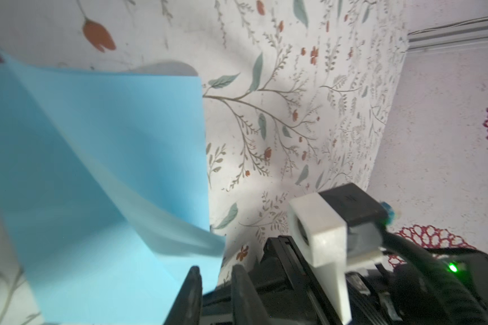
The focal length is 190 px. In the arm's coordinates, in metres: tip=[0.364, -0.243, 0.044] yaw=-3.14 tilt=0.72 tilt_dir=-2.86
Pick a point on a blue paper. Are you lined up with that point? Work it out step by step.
Blue paper: pixel (90, 144)
Going straight down, the gripper lands at: (173, 234)
Gap right in the picture ≈ -0.037 m
Gap up in the picture ≈ 0.061 m
Picture right, in the arm's axes = (cos(yaw), sin(yaw)) = (cos(-3.14), sin(-3.14)) = (-1.000, -0.002)
Picture up, in the arm's axes = (-sin(yaw), cos(yaw)) = (0.002, -1.000)
Move = gap right × picture right + gap up × picture up = -0.037 × (-1.000, -0.002) + 0.061 × (0.002, -1.000) = (0.037, -0.061) m
Goal = tip + move = (0.364, -0.243) + (0.037, -0.061) = (0.401, -0.304) m
Length of the move = √(0.037² + (-0.061)²) = 0.071 m
Lined up (within 0.02 m)? 0.071 ≥ 0.02, so no
